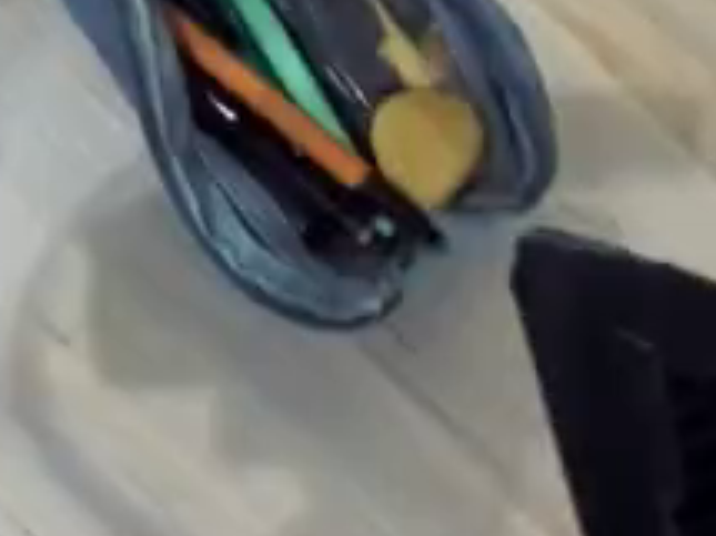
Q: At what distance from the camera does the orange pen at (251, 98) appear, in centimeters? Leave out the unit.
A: 40.5
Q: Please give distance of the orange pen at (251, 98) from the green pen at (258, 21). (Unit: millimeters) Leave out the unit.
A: 26
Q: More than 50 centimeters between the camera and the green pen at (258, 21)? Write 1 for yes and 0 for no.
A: 0
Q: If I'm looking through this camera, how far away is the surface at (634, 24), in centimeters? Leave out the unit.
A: 45.1
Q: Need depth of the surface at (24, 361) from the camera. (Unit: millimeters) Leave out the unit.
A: 450
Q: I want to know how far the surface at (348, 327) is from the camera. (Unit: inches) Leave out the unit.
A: 15.4
